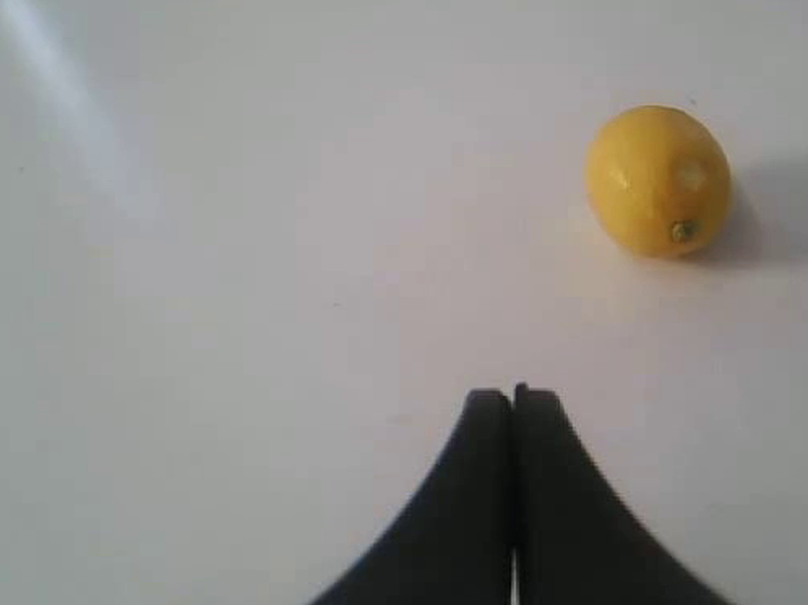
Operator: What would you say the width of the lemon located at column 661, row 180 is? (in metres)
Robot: About 0.054 m, judging by the image.
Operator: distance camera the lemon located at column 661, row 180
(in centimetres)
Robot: Roughly 28.2 cm from the viewpoint.
